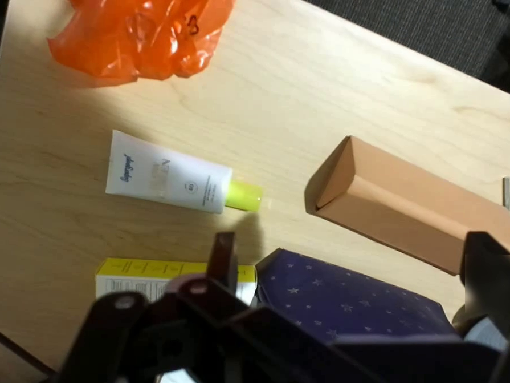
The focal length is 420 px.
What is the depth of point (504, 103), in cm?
35.0
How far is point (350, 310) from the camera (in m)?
0.32
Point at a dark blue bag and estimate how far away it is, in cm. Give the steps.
Pixel: (345, 294)
Endpoints: (258, 280), (430, 335)
Apparent size = sqrt((430 - 258)^2 + (335 - 280)^2) = 181 px
Actual size ≈ 14.3 cm
Depth = focal length * actual size / apparent size = 420 * 14.3 / 181 = 33.2 cm
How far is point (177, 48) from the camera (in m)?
0.31
